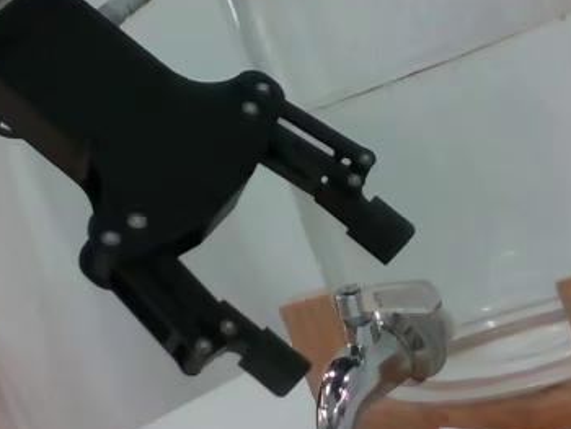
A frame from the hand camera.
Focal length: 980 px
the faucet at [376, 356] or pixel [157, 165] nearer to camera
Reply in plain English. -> pixel [157, 165]
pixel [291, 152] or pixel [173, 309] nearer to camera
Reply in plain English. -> pixel [173, 309]
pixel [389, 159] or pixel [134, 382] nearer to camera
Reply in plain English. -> pixel [389, 159]
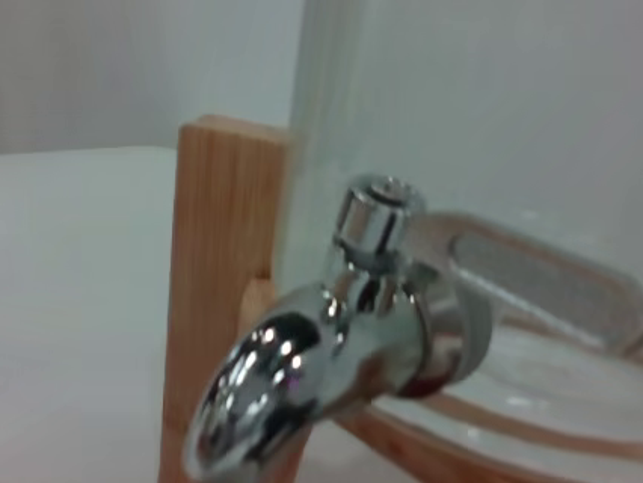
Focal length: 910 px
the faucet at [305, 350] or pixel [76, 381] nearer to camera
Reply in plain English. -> the faucet at [305, 350]
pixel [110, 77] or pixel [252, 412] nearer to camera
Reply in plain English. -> pixel [252, 412]
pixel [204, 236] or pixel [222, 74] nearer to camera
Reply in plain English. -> pixel [204, 236]
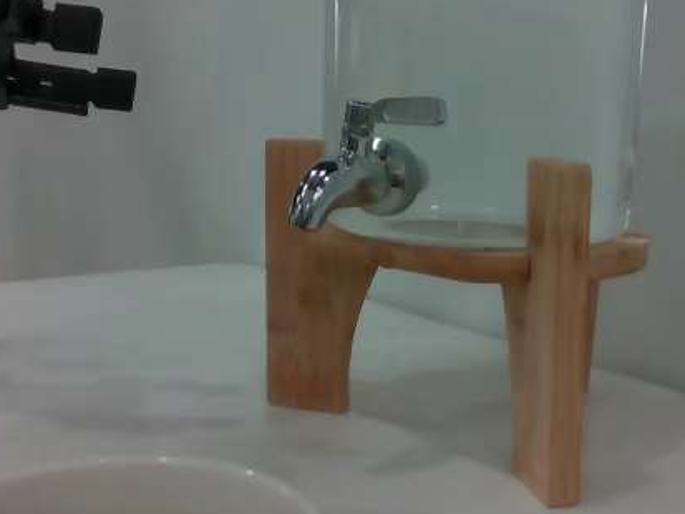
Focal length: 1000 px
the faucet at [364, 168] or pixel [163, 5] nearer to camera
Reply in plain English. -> the faucet at [364, 168]
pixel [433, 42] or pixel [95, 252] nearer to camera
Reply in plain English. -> pixel [433, 42]
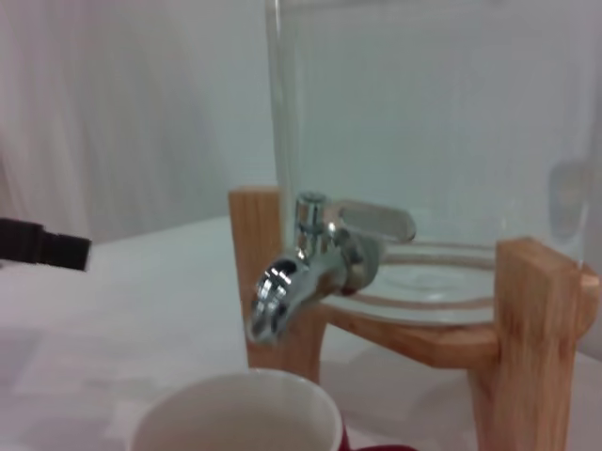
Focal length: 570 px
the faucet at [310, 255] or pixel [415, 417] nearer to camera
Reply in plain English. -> the faucet at [310, 255]
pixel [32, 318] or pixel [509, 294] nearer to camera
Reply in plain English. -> pixel [509, 294]
